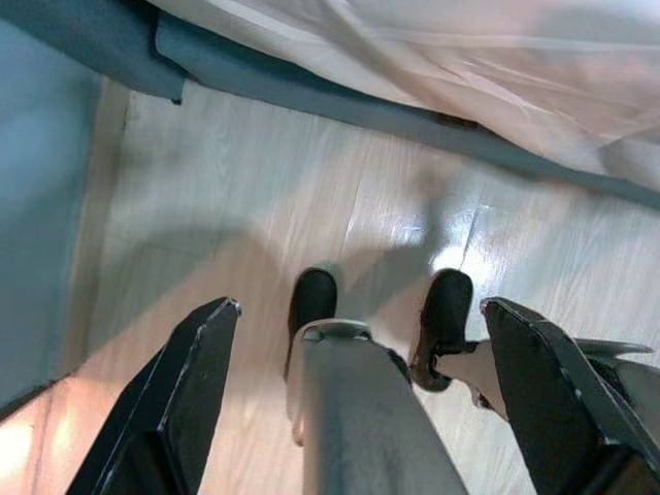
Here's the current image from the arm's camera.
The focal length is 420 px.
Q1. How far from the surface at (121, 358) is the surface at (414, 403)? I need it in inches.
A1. About 22.8 in.

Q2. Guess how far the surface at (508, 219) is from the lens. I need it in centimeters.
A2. About 65.6 cm.

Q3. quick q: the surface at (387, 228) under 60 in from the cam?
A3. Yes.

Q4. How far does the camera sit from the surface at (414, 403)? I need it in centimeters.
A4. About 22.0 cm.

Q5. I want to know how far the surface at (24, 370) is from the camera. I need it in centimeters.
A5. About 55.4 cm.

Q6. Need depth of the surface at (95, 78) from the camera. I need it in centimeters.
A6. About 51.7 cm.

